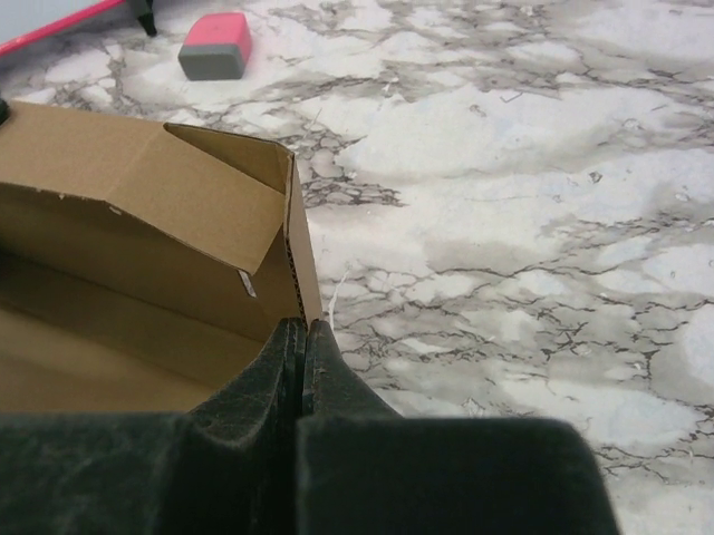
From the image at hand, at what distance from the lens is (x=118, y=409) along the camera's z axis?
0.667 ft

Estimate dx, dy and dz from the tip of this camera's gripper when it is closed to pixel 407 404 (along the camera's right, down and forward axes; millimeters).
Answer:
(37, 41, 68)

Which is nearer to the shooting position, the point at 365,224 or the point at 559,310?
the point at 559,310

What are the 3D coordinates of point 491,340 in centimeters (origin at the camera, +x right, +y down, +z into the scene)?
(6.2, 3.4, 22.8)

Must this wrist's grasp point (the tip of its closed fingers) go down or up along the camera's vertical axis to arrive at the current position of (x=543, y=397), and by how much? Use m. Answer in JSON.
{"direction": "down", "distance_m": 0.036}

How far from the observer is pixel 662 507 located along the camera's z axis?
189 mm

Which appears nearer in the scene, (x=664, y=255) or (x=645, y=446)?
(x=645, y=446)

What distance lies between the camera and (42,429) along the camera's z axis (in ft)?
0.106

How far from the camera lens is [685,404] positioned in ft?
0.677

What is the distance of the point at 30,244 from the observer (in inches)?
8.62

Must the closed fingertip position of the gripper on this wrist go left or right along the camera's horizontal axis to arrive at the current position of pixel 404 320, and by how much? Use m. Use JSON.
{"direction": "right", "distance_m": 0.038}

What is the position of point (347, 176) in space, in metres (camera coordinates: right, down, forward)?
(-0.006, -0.053, 0.285)

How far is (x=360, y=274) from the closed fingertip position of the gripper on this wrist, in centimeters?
10.6

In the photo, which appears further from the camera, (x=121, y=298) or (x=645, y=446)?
(x=121, y=298)

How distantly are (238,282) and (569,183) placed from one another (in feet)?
0.620

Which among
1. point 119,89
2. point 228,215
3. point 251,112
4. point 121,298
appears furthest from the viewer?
point 119,89

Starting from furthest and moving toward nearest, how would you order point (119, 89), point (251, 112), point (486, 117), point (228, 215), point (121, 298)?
point (119, 89), point (251, 112), point (486, 117), point (121, 298), point (228, 215)

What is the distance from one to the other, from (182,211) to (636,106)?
279 millimetres

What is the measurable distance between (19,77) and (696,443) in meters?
0.498

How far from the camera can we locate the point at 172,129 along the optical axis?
12.3 cm

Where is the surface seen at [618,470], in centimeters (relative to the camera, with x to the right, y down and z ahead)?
(10.3, 8.0, 19.6)

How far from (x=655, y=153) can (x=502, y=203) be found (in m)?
0.088

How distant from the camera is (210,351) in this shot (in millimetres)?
215

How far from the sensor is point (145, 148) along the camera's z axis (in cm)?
11.8

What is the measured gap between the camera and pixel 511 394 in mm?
214

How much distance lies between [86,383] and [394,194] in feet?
0.598

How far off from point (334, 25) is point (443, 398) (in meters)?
0.283
